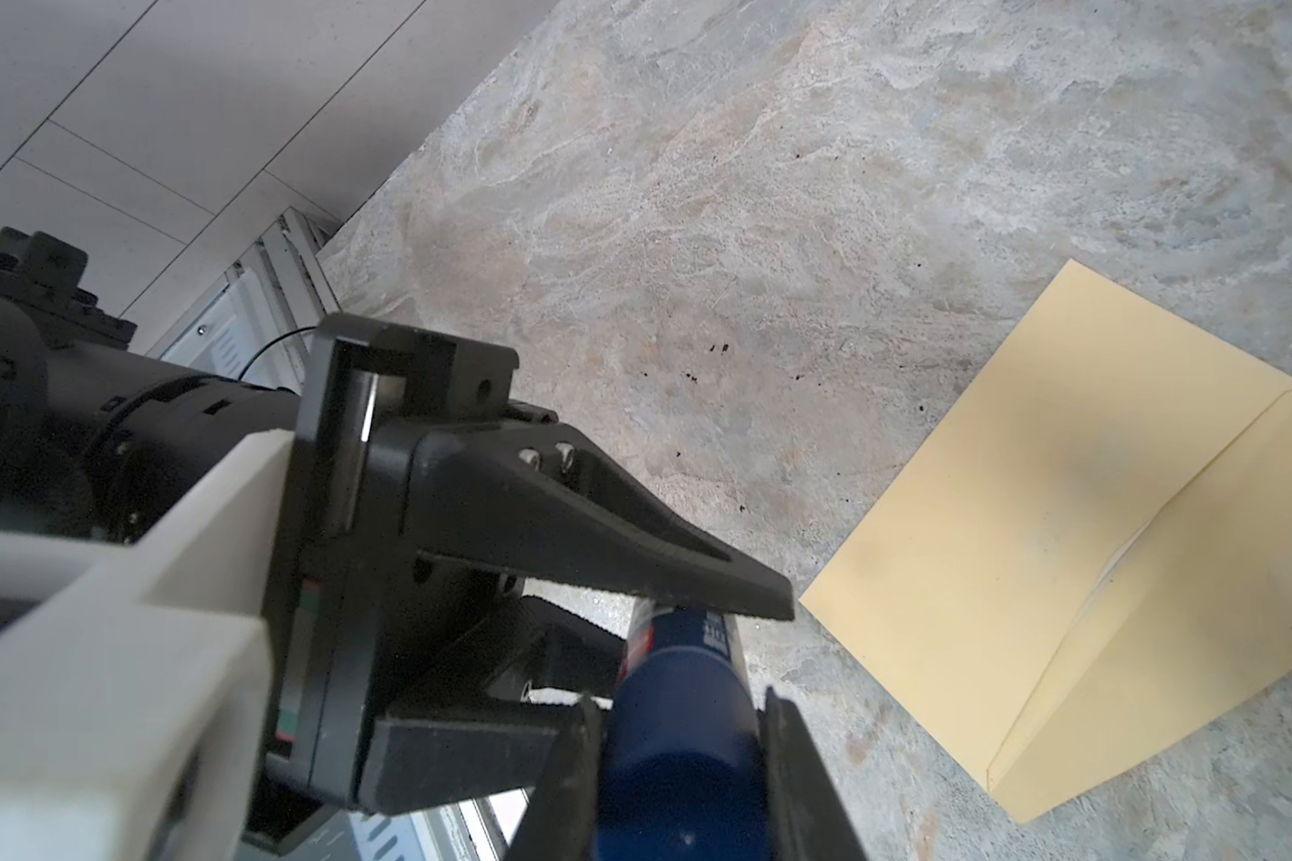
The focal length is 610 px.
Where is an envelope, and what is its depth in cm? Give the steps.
Pixel: (1062, 586)
Edge pixels: (950, 753), (1261, 362)
Span in pixels = sqrt((1261 - 950)^2 + (753 - 362)^2) = 500 px
Real span: about 21.9 cm
Depth = focal length * real span / span in pixels = 610 * 21.9 / 500 = 26.7 cm
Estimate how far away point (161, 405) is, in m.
0.146
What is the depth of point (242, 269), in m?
0.586
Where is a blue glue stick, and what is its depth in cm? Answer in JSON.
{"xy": [679, 834], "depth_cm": 8.1}
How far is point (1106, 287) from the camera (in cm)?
31.2
